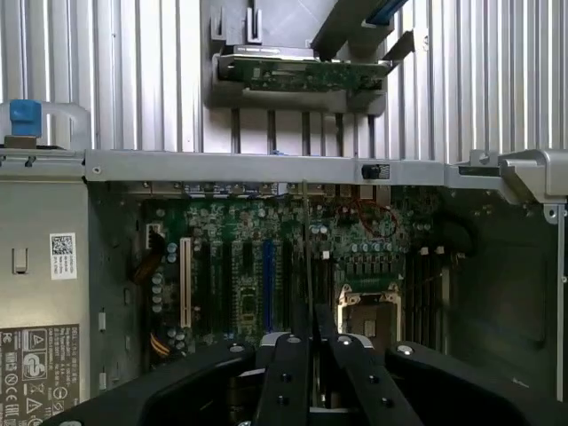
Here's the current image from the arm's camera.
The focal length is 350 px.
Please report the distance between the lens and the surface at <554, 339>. about 0.27m
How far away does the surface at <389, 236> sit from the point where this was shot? about 0.39m
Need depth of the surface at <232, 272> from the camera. about 0.36m
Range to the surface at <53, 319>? about 0.19m
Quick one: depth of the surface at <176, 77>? about 0.36m
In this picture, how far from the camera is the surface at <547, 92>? about 0.47m
